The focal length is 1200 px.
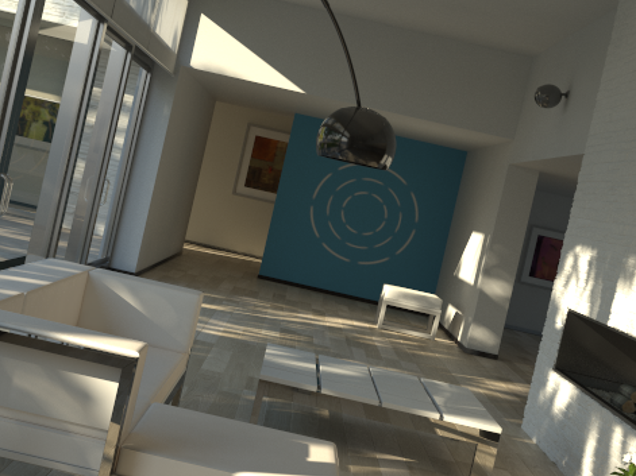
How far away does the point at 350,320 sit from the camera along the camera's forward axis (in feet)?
42.0

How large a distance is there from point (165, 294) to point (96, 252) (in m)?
5.93

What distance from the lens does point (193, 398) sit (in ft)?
21.4

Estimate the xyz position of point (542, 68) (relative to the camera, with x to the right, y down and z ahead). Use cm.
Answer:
(212, -161, 1135)

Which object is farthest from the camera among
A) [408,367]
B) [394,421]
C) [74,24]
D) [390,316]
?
[390,316]

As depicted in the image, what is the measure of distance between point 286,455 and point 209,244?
15461 mm

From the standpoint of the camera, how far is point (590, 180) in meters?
7.69

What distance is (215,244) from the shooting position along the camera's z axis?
19.3 meters

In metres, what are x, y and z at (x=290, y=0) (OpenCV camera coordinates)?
(-0.27, -2.36, 11.81)

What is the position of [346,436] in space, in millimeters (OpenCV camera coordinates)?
(151, 1063, 6454)

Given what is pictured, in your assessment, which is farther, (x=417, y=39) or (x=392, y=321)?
(x=392, y=321)

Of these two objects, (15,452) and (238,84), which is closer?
(15,452)

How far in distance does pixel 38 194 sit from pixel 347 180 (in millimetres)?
8316

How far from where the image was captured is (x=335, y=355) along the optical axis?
966 centimetres

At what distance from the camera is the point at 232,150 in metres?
19.3

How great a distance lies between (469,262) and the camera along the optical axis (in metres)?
13.2

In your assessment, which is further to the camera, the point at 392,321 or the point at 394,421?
the point at 392,321

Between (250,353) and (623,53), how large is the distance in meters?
3.32

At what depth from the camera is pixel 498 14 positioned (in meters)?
10.1

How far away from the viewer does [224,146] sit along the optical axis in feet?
63.2

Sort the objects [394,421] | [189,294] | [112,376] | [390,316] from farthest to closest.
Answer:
1. [390,316]
2. [394,421]
3. [189,294]
4. [112,376]

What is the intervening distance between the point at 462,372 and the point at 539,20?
307cm

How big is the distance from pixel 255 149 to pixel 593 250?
1239 cm
